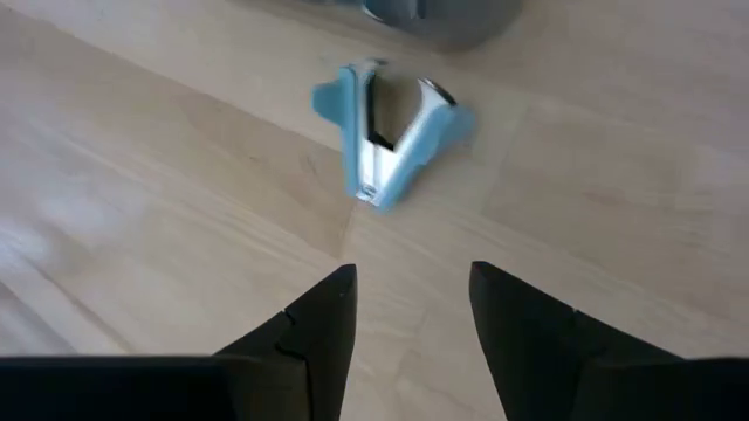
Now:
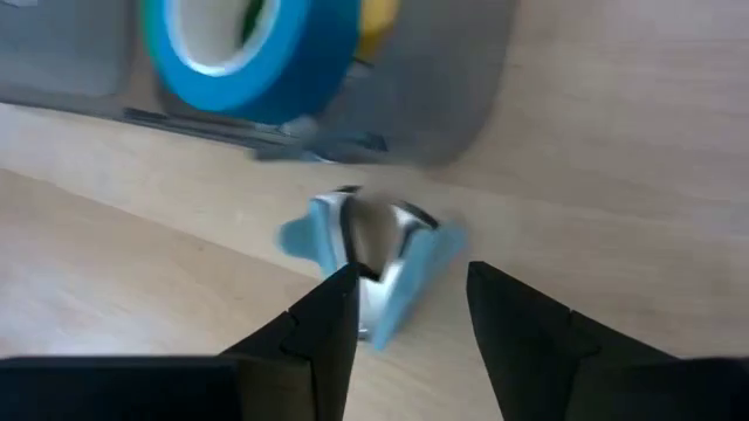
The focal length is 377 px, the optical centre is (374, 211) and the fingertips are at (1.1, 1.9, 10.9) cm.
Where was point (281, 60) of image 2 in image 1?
out of view
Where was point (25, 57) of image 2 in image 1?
out of view
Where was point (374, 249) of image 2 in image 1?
[393, 120]
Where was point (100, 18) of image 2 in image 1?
out of view
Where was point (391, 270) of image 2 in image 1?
[405, 142]
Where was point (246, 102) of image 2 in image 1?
out of view
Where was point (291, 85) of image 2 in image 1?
out of view
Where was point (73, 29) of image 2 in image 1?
out of view
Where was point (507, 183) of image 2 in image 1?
[521, 74]
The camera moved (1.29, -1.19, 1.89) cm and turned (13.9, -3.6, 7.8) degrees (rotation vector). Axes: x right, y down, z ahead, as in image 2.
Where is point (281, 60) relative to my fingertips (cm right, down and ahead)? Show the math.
Match in image 1: out of view, so can't triangulate
Depth ≈ 9.9 cm
Right of the camera = (x - centre x) × depth / focal length = (281 - 374) × 9.9 / 377 = -2.4 cm
Down from the camera = (y - centre y) × depth / focal length = (60 - 211) × 9.9 / 377 = -4.0 cm
Offset = (right, down, depth) - fingertips = (-2.4, -4.0, 9.9) - (1.1, 1.9, 10.9) = (-3.5, -5.9, -1.0) cm
Between the fingers? no
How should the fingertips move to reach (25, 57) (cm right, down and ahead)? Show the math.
Match in image 1: out of view, so can't triangulate
Depth ≈ 15.7 cm
Right of the camera ≈ -14.7 cm
Down from the camera ≈ -6.5 cm
Offset = (right, down, depth) - fingertips = (-14.7, -6.5, 15.7) - (1.1, 1.9, 10.9) = (-15.8, -8.4, 4.8) cm
Between the fingers? no
